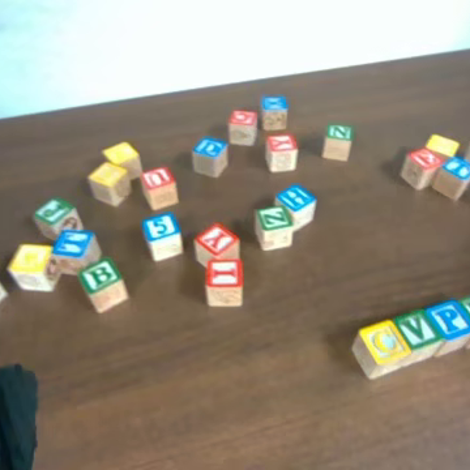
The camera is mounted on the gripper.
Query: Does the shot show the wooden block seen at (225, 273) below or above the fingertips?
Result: Above.
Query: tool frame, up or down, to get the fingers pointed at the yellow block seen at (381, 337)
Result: Down.
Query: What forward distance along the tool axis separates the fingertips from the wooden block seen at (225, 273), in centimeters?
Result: 24.7cm.
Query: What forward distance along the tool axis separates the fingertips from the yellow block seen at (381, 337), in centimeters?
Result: 19.1cm.
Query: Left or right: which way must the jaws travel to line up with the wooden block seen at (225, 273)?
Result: Left.
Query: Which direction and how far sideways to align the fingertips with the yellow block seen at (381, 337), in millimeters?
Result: Right by 108mm.
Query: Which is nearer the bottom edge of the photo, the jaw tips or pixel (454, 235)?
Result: The jaw tips.
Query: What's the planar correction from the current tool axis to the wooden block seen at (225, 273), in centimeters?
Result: Left by 1.7cm, down by 12.0cm.
